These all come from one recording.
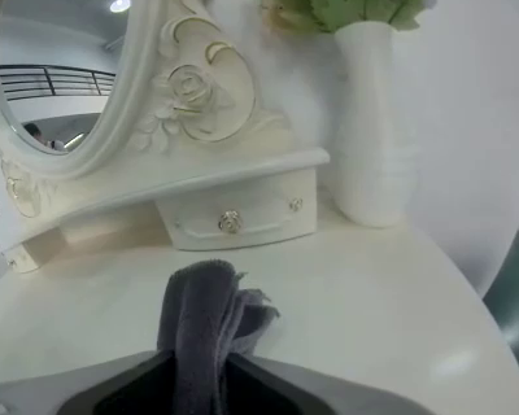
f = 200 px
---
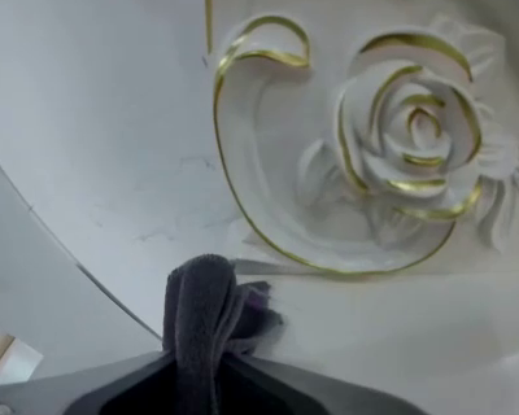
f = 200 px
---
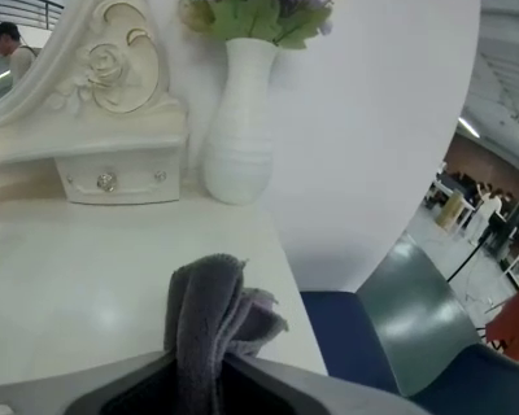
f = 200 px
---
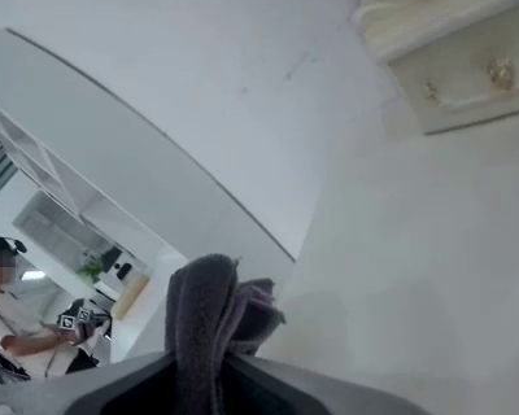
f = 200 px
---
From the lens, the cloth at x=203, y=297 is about 0.09 m away.
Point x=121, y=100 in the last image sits 0.47 m from the camera.
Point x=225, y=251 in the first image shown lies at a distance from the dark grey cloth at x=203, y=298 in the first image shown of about 0.12 m.
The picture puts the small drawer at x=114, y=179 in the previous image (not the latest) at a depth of 0.20 m.
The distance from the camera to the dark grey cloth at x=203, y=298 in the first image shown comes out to 0.10 m.
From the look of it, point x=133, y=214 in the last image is 0.41 m from the camera.
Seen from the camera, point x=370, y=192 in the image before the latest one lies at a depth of 0.51 m.
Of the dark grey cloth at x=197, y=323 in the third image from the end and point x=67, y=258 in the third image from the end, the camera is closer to the dark grey cloth at x=197, y=323 in the third image from the end.
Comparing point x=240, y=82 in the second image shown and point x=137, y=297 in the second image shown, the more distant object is point x=137, y=297 in the second image shown.
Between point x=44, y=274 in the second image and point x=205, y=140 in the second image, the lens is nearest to point x=205, y=140 in the second image.
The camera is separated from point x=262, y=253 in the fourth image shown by 0.64 m.
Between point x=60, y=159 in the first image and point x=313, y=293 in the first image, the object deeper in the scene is point x=60, y=159 in the first image.
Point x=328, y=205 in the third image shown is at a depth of 0.51 m.
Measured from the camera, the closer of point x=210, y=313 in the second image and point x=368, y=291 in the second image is point x=210, y=313 in the second image.
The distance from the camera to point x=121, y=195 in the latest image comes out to 0.40 m.
